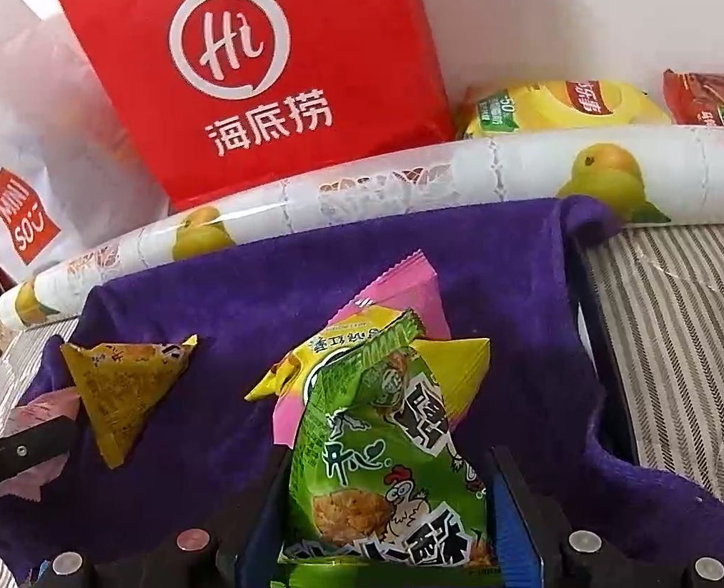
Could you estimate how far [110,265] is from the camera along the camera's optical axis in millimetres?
305

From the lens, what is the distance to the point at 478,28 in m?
0.306

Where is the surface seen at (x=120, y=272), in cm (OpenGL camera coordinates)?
(-18.6, 2.1, -30.4)

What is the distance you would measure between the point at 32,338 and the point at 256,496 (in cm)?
45.0

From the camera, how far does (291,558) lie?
0.091m

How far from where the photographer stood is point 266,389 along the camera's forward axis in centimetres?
17.5

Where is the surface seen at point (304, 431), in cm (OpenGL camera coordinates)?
(-1.4, -3.2, -9.8)

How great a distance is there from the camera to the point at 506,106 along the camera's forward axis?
0.280 m

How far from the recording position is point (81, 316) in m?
0.284

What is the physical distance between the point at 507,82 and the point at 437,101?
4.65 inches

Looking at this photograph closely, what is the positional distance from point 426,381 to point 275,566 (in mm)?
60

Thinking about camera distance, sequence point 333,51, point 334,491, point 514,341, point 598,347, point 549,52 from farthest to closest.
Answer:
1. point 549,52
2. point 333,51
3. point 514,341
4. point 598,347
5. point 334,491

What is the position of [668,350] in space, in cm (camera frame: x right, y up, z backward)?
(14.4, -2.3, -17.0)

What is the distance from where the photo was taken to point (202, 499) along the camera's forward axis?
177 millimetres

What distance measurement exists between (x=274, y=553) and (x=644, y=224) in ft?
0.841

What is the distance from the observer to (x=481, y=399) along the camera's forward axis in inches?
6.91

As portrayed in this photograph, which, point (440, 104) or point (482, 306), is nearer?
point (482, 306)

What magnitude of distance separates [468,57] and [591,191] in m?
0.191

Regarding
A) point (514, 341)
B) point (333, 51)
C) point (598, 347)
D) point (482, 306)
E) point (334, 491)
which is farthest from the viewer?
point (333, 51)

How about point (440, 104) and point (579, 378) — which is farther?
point (440, 104)

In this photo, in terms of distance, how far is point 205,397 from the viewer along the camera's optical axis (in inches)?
8.97

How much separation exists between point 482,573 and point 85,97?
0.422m
